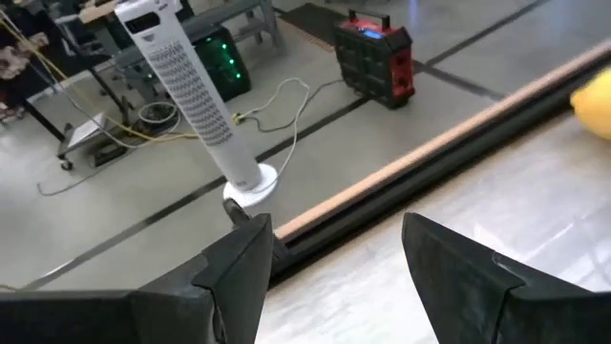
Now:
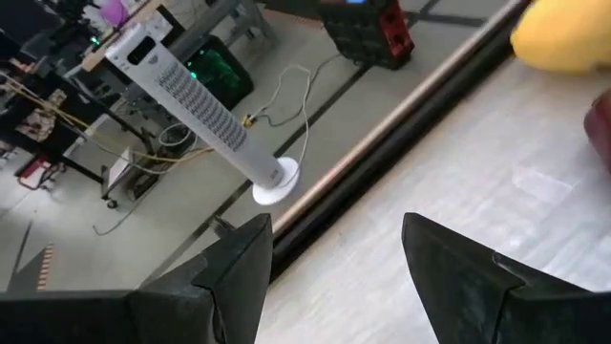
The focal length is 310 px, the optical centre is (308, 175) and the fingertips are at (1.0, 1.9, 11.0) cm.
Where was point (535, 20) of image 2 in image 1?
[607, 87]
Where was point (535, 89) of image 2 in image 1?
[584, 153]
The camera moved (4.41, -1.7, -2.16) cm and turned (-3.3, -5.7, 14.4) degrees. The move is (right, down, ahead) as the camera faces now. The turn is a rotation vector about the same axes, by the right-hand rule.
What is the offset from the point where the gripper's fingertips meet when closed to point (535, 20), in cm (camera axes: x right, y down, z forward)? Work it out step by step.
Match in image 1: (607, 87)
Lens distortion: small
With the camera's turn undone = (607, 87) rotated by (3.3, 5.7, -14.4) degrees = (643, -30)
Parallax in x = 643 - 535 = 108 px
Pixels from centre = 643 - 308 = 335 px
Depth = (focal length * move right - pixels from centre * move ahead) / parallax = (310 * 4.41 - 335 * (-2.16)) / 108 = (1367.1 - (-723.6)) / 108 = 2090.7 / 108 = 19.4 cm
Right of the camera: about 14.4 cm
Down from the camera: about -9.8 cm
From the fingertips = (right, down, depth) - fingertips = (14.4, -9.8, 19.4) - (1.0, 1.9, 11.0) = (13.4, -11.7, 8.4) cm
Between the fingers? no
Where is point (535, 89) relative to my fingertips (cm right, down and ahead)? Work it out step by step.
Match in image 1: (584, 153)
Lens distortion: small
With the camera's turn undone = (584, 153) rotated by (3.3, 5.7, -14.4) degrees = (630, 52)
Parallax in x = 630 - 535 = 95 px
Pixels from centre = 630 - 308 = 322 px
Depth = (focal length * move right - pixels from centre * move ahead) / parallax = (310 * 4.41 - 322 * (-2.16)) / 95 = (1367.1 - (-695.52)) / 95 = 2062.62 / 95 = 21.7 cm
Right of the camera = (x - centre x) * depth / focal length = (535 - 308) * 21.7 / 310 = 15.9 cm
Down from the camera = (y - centre y) * depth / focal length = (89 - 175) * 21.7 / 310 = -6.0 cm
From the fingertips = (right, down, depth) - fingertips = (15.9, -6.0, 21.7) - (1.0, 1.9, 11.0) = (14.9, -7.9, 10.7) cm
Between the fingers? no
